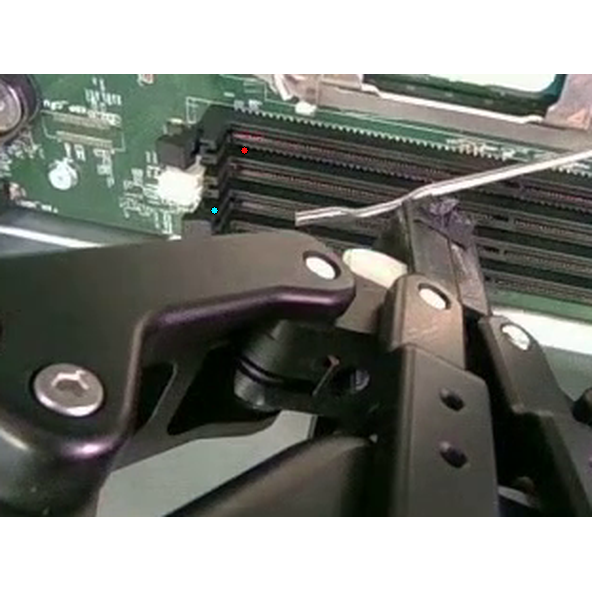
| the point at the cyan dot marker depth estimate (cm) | 18.8 |
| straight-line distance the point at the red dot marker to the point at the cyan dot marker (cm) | 1.6 |
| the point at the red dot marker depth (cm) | 18.6 |
